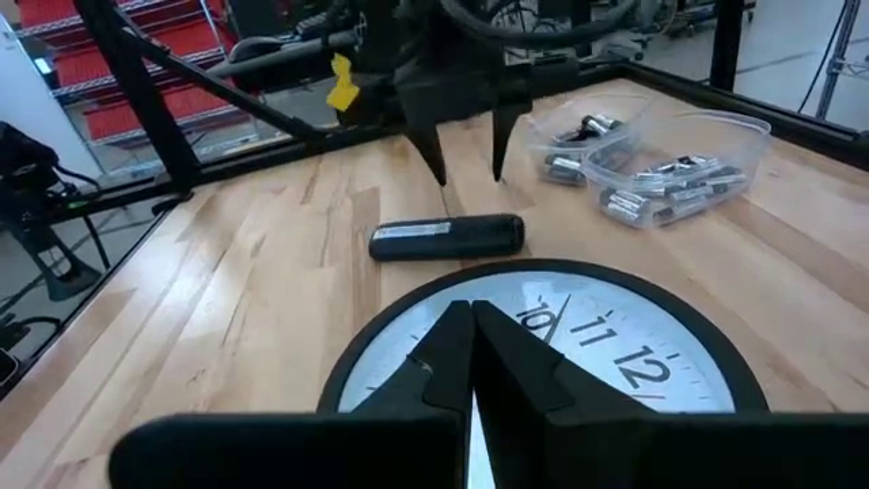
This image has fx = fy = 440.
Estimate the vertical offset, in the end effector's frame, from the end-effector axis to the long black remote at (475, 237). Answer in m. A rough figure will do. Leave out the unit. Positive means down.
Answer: 0.07
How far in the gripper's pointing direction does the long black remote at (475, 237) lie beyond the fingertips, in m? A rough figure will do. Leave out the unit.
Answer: 0.25
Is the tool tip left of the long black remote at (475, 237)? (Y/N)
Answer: Y.
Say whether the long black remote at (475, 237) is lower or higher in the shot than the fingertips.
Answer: Higher.
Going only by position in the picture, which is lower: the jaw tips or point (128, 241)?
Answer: The jaw tips.
